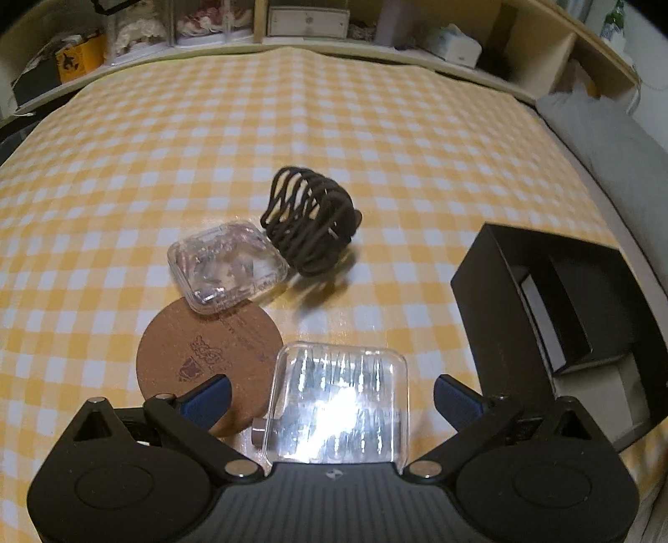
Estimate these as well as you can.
[request] Guess how far the round cork coaster at pixel 200,355 is from the lens. I need it in centimeters. Just the number.
[reply] 17.6
[request] Camera-to-point 501,131 range? I need it in centimeters. Just the number.
[reply] 40.8
[request] Give me the range from the camera to point 395,181. I need it in centimeters. Just the number.
[reply] 29.6
[request] How far is point 206,467 from me, looking through this camera? I need it in centimeters. Just the number.
[reply] 6.3
[request] Point 444,291 and point 309,147: which of them is farther from the lens?
[reply] point 309,147
[request] Say the depth of point 255,233. I need it in centimeters. Just the number.
[reply] 22.7
